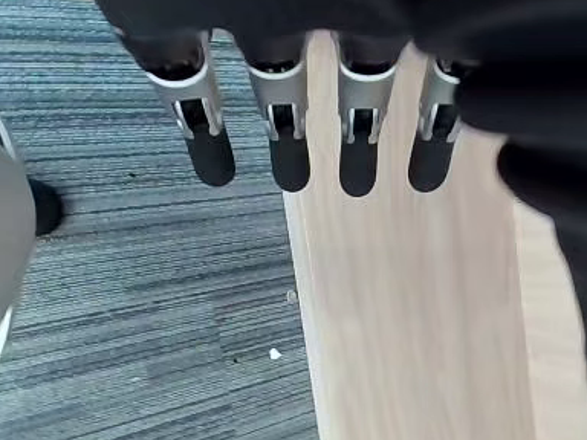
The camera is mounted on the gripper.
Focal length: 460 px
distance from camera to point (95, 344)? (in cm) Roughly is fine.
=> It's roughly 57cm from the lens.
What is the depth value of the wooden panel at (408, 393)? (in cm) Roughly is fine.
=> About 63cm.
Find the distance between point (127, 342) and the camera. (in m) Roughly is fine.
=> Point (127, 342) sits about 0.58m away.
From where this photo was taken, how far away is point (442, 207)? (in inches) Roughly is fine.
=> The depth is 26in.
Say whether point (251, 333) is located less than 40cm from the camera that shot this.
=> Nope.
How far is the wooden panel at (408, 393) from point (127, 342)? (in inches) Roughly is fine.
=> Around 15in, point to point.
